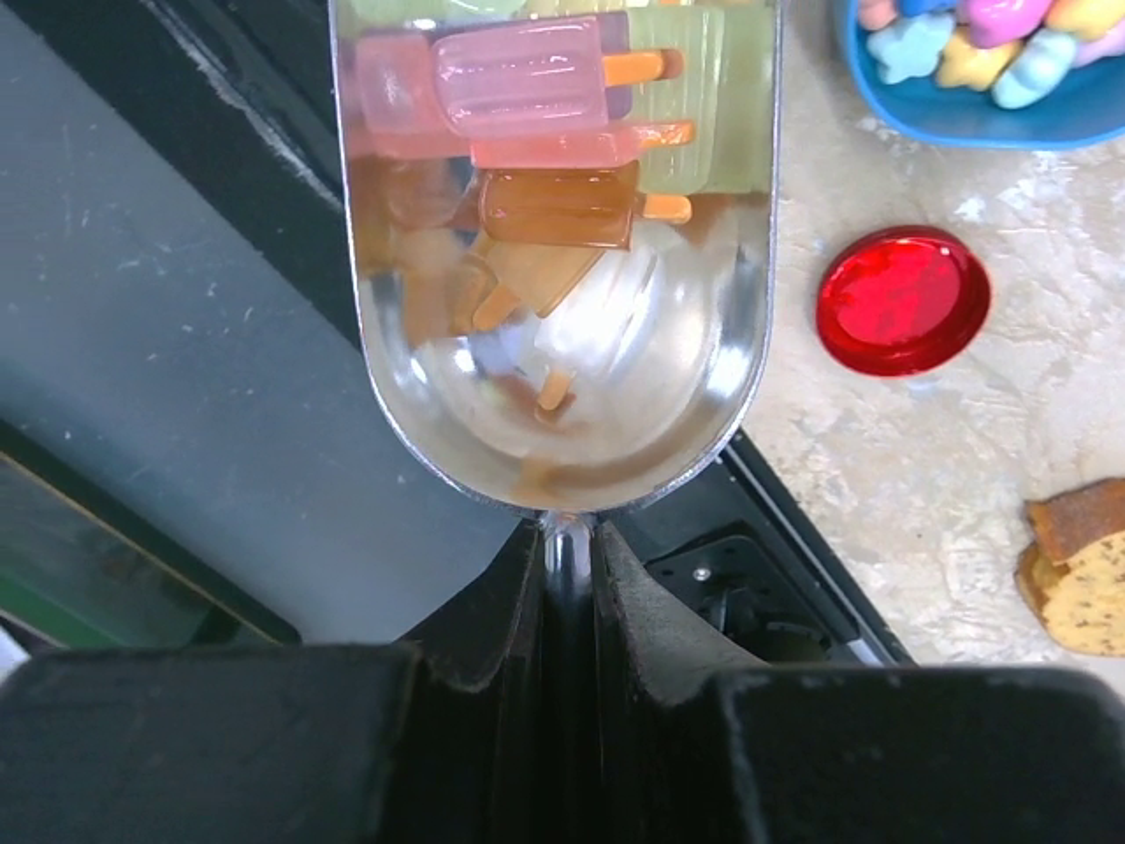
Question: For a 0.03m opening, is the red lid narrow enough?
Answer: No.

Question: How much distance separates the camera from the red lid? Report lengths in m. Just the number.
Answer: 0.279

